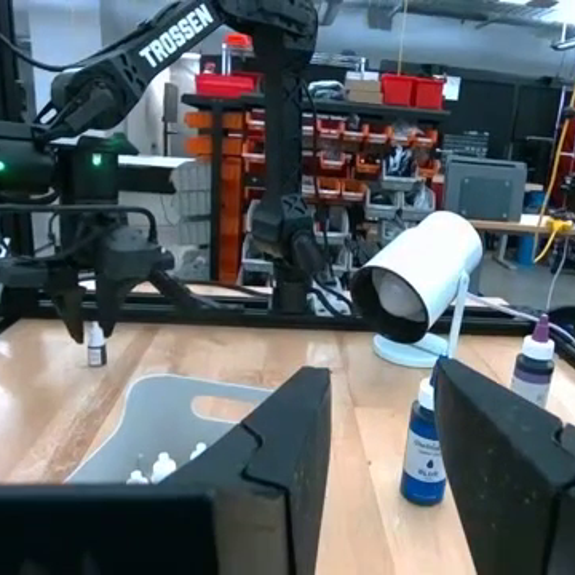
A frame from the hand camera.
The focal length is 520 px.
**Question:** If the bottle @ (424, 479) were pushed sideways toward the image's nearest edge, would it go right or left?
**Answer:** right

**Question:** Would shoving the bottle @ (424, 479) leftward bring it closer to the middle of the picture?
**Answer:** yes

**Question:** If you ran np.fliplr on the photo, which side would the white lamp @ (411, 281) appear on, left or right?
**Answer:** left

